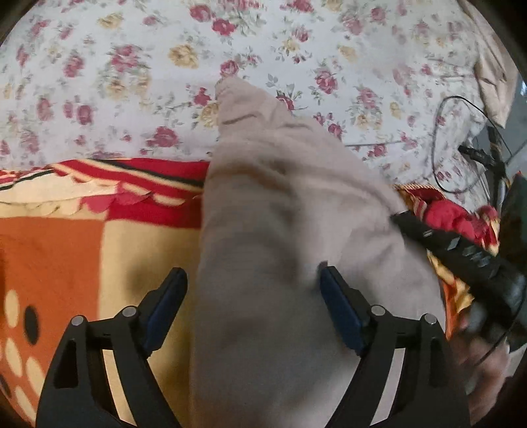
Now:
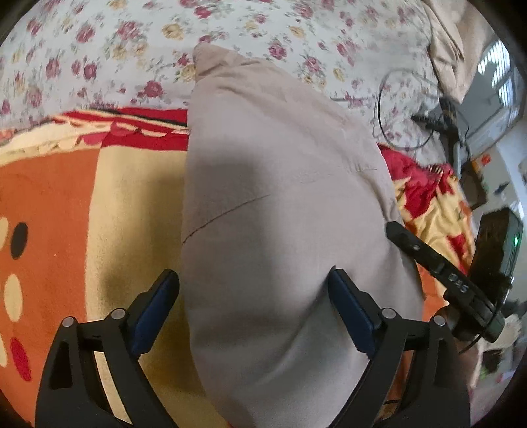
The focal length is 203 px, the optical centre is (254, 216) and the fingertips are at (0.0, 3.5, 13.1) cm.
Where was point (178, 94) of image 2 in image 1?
[198, 144]
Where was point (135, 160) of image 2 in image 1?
[147, 244]
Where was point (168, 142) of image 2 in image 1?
[188, 214]
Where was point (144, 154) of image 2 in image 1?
[157, 233]
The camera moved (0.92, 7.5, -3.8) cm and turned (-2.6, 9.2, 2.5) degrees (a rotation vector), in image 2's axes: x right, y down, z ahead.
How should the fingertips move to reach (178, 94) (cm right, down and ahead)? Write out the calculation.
In image 1: (198, 144)
Lens distortion: too large to triangulate
Depth by eye ≈ 20.4 cm
Right of the camera ≈ -9.3 cm
Down from the camera ≈ -14.9 cm
From the fingertips = (right, down, depth) − fingertips = (-9.3, -14.9, 20.4) − (0.0, 3.5, 13.1) = (-9.3, -18.4, 7.3) cm
Between the fingers? no
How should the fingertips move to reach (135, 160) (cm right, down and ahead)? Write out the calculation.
In image 1: (147, 244)
Lens distortion: too large to triangulate
Depth by eye ≈ 16.7 cm
Right of the camera ≈ -11.5 cm
Down from the camera ≈ -5.4 cm
From the fingertips = (right, down, depth) − fingertips = (-11.5, -5.4, 16.7) − (0.0, 3.5, 13.1) = (-11.5, -8.9, 3.6) cm
Between the fingers? no
